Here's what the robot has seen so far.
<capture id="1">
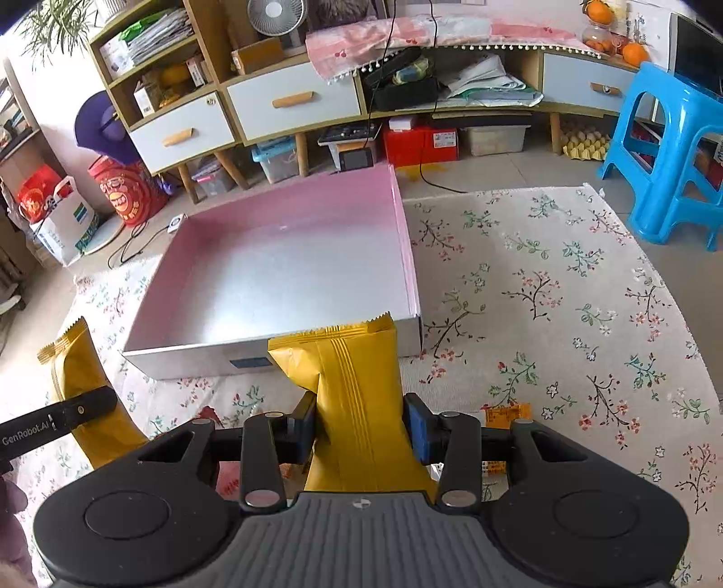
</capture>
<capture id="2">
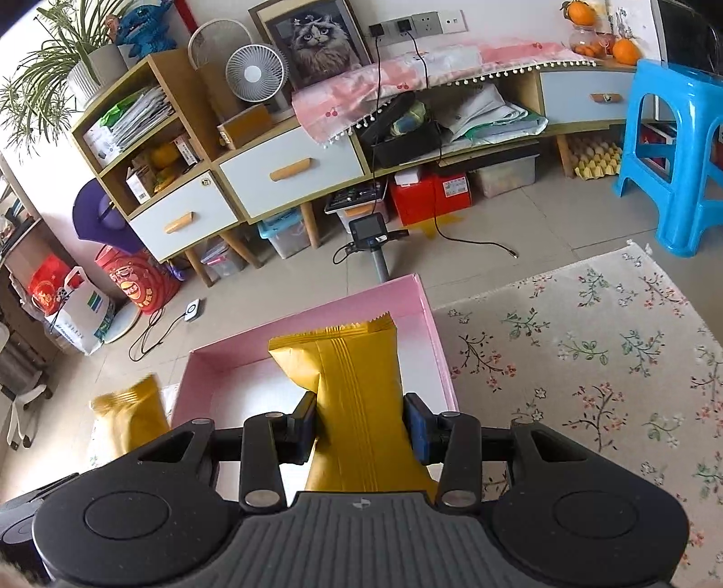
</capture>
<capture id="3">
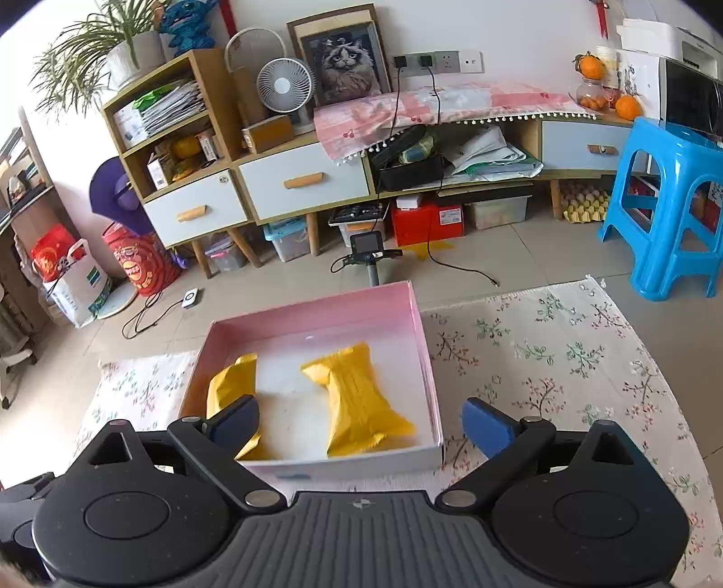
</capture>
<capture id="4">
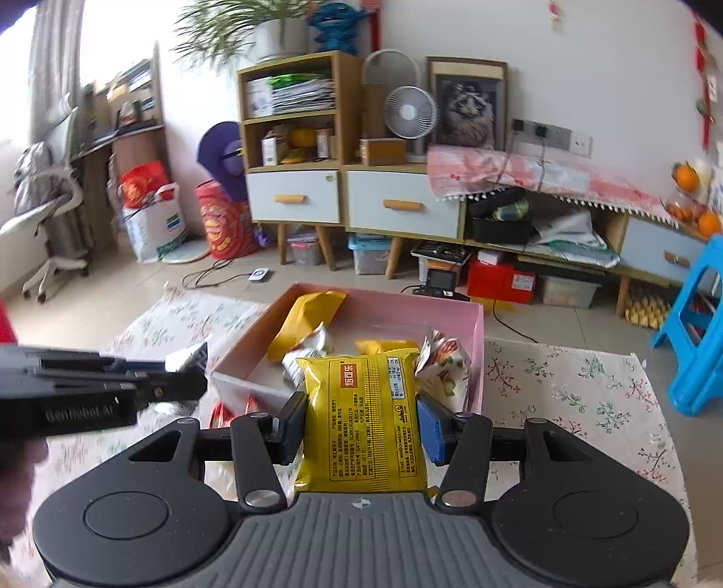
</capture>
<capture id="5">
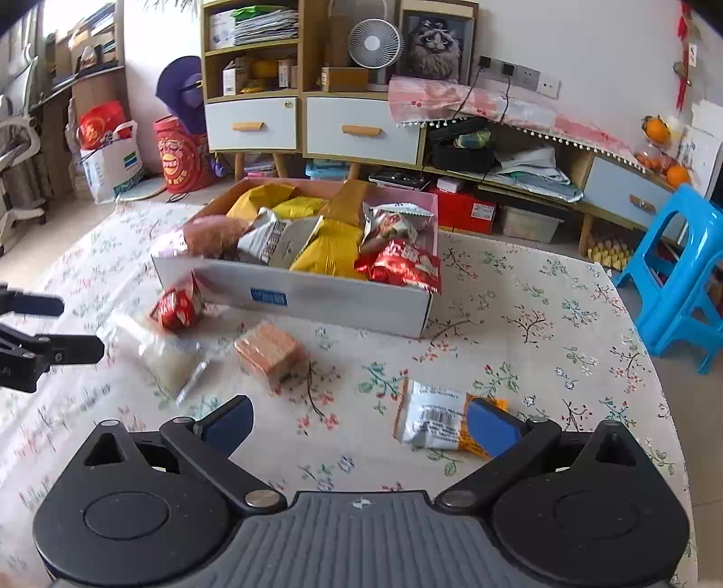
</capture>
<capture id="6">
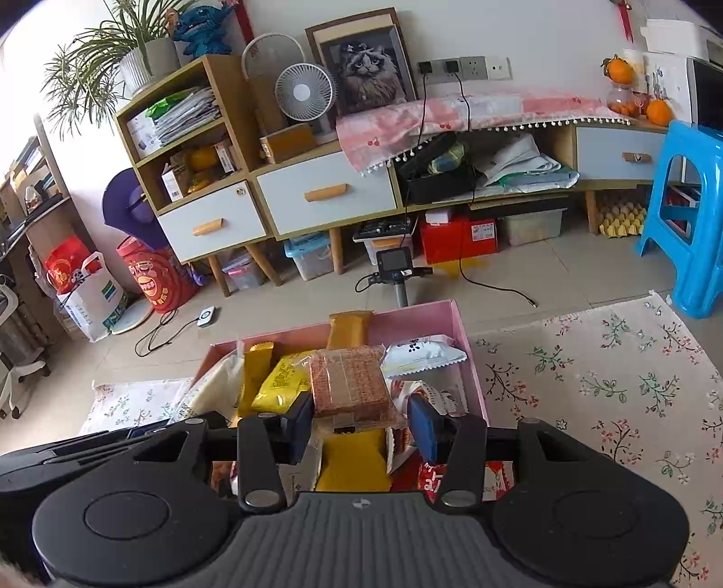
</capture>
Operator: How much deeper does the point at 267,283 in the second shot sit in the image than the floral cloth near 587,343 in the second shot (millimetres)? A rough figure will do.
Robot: It's 812 mm deeper.
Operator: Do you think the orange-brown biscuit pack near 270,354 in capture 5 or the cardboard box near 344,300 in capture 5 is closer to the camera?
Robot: Going with the orange-brown biscuit pack.
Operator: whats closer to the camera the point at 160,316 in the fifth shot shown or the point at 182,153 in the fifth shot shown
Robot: The point at 160,316 in the fifth shot shown, by the look of it.
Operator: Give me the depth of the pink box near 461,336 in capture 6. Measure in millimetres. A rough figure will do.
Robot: I'd say 254 mm.
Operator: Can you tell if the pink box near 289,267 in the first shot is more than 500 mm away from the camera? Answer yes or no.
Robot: No.
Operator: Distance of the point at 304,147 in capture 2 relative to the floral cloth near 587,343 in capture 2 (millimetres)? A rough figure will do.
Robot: Close to 804 mm.
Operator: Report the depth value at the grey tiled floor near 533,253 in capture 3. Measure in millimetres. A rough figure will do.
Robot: I'd say 930 mm.
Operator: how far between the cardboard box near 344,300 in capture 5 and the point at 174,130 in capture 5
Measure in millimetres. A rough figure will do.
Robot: Estimated: 1330 mm.
